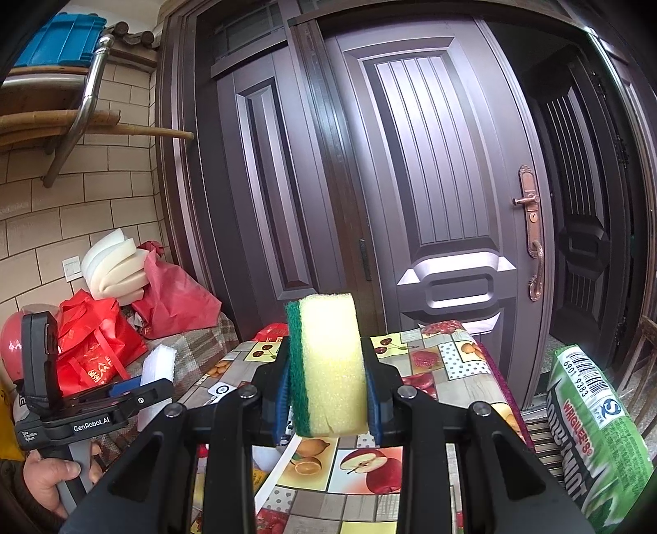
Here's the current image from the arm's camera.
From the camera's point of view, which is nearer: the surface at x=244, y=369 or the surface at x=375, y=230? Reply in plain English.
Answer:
That's the surface at x=244, y=369.
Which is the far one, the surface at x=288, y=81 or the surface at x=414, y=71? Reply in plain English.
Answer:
The surface at x=288, y=81 is the farther one.
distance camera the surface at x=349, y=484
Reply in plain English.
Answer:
It's about 0.316 metres away.
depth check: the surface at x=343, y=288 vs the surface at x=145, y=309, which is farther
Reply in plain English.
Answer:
I think the surface at x=343, y=288.
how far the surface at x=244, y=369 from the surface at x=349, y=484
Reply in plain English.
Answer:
About 0.522 metres.
